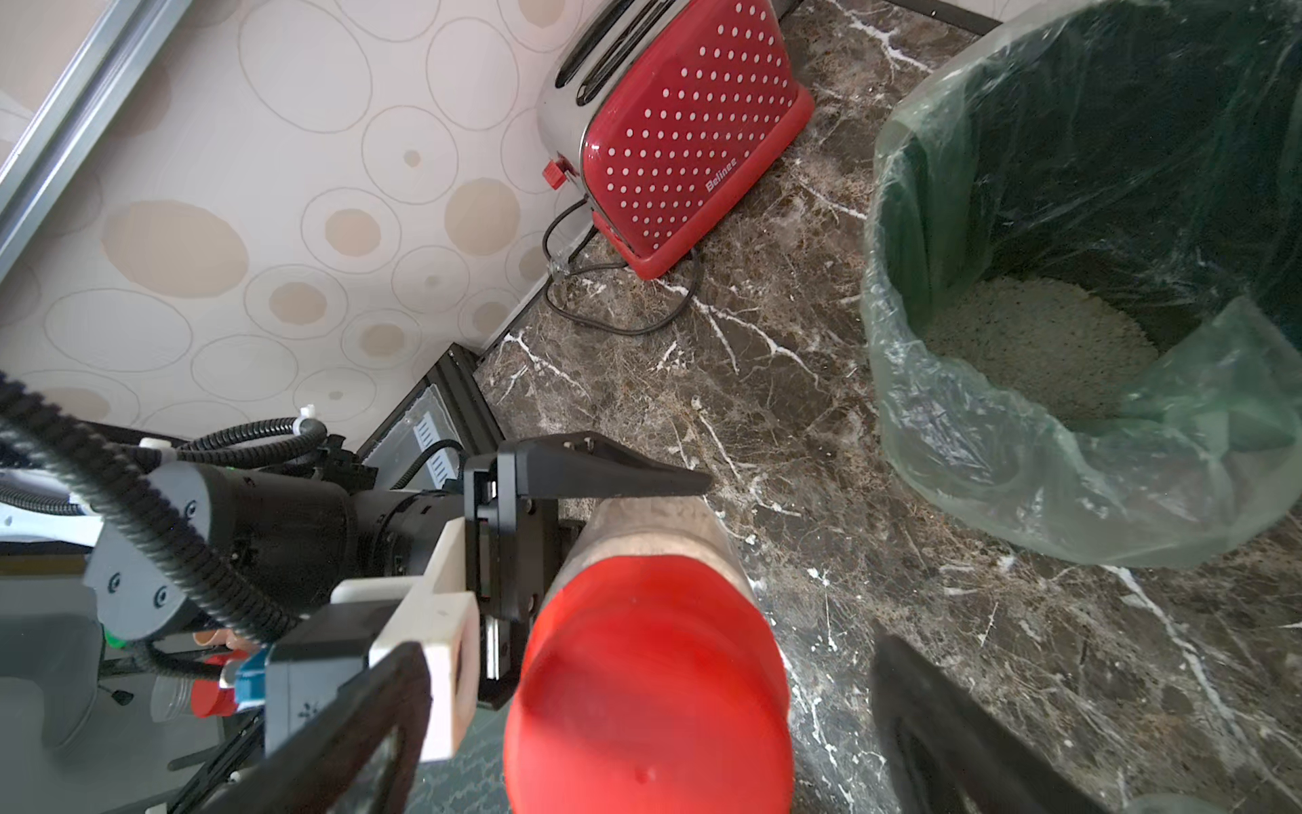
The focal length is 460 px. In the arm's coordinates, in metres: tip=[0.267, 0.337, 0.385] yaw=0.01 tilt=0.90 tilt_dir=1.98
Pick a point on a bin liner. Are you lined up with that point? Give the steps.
Bin liner: pixel (1056, 493)
Spot straight below the gripper: (654, 662)
Error right in the image ~ 0.109 m
Error up in the image ~ 0.045 m
Image right, in the arm's axes = (cos(yaw), sin(yaw)) = (cos(0.01), sin(0.01)) = (1.000, 0.010)
Image up, in the arm's axes = (-sin(yaw), cos(yaw)) = (-0.010, 1.000)
Move = error right * image right + error up * image up = 0.109 * (1.000, 0.010) + 0.045 * (-0.010, 1.000) = (0.109, 0.046) m
New position = tip + move = (0.267, 0.337) + (0.109, 0.046) = (0.376, 0.383) m
Length of the move = sqrt(0.109**2 + 0.046**2) = 0.118 m
Lined up (within 0.02 m)? 0.118 >= 0.02, so no
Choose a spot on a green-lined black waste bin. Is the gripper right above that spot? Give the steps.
Green-lined black waste bin: pixel (987, 457)
Spot straight below the gripper: (654, 662)
Error right in the image ~ 0.092 m
Error up in the image ~ 0.061 m
Image right, in the arm's axes = (cos(yaw), sin(yaw)) = (cos(0.01), sin(0.01)) = (1.000, 0.010)
Image up, in the arm's axes = (-sin(yaw), cos(yaw)) = (-0.010, 1.000)
Move = error right * image right + error up * image up = 0.092 * (1.000, 0.010) + 0.061 * (-0.010, 1.000) = (0.091, 0.062) m
New position = tip + move = (0.267, 0.337) + (0.091, 0.062) = (0.358, 0.399) m
Length of the move = sqrt(0.091**2 + 0.062**2) = 0.110 m
Lined up (within 0.02 m)? 0.110 >= 0.02, so no
